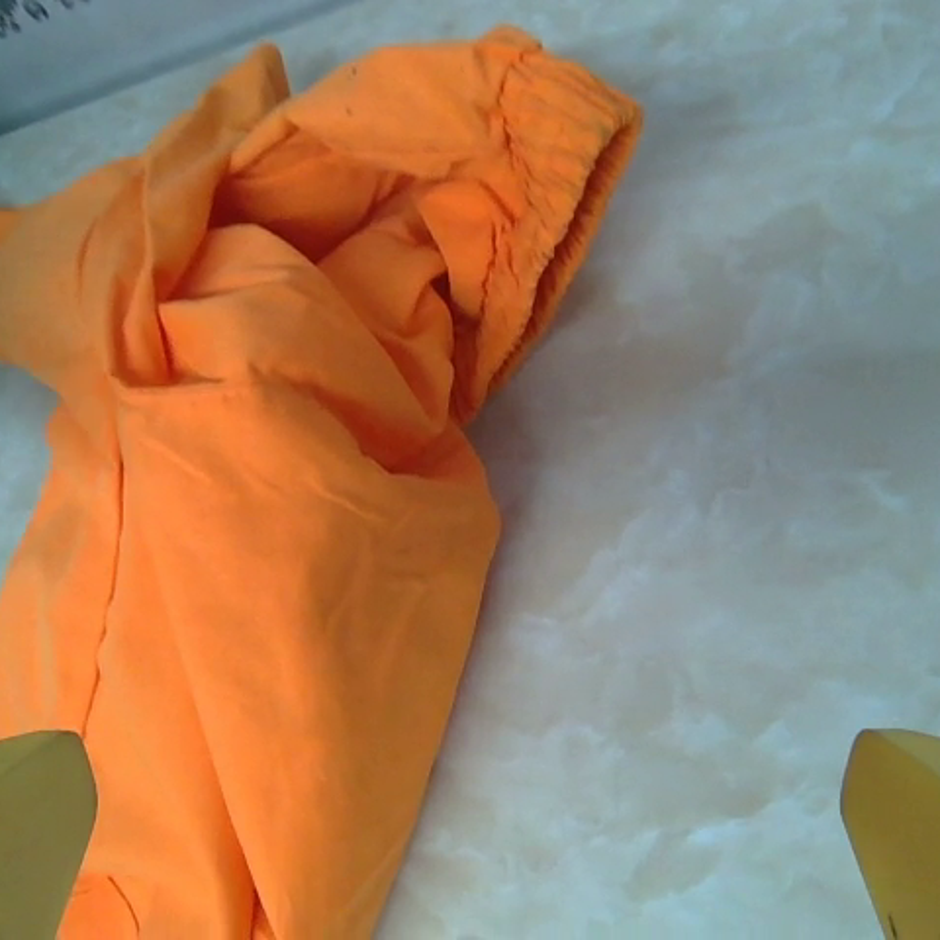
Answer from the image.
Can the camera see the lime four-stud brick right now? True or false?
false
